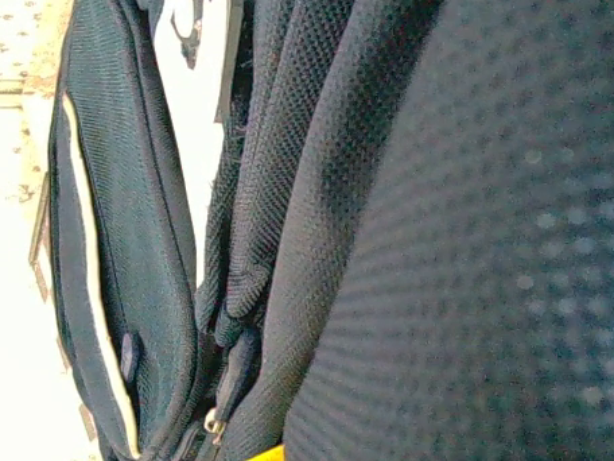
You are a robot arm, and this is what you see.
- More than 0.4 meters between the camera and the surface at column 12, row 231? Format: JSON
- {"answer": true}
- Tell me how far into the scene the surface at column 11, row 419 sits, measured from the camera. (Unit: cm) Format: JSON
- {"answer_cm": 59.4}
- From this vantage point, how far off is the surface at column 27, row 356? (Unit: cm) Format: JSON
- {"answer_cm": 62.7}
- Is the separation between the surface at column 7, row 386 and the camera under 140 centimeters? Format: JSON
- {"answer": true}
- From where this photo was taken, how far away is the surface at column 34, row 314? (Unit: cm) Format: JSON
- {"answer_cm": 64.7}
